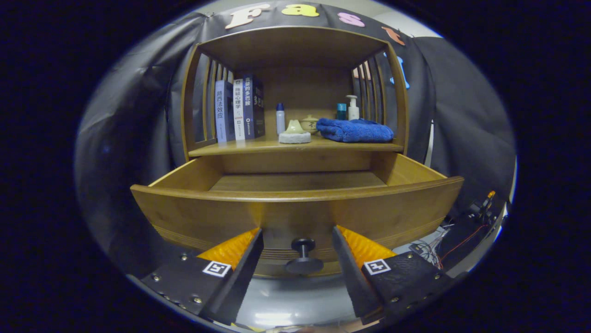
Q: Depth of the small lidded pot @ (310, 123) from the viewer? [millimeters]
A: 511 mm.
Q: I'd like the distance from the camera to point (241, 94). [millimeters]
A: 423 mm.
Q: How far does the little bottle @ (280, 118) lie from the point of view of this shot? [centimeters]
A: 51.7 cm.
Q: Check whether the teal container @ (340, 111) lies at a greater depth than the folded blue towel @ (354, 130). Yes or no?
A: Yes.
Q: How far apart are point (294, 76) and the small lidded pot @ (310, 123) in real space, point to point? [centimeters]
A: 29.5 cm.
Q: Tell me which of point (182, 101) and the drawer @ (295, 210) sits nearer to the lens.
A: The drawer @ (295, 210).
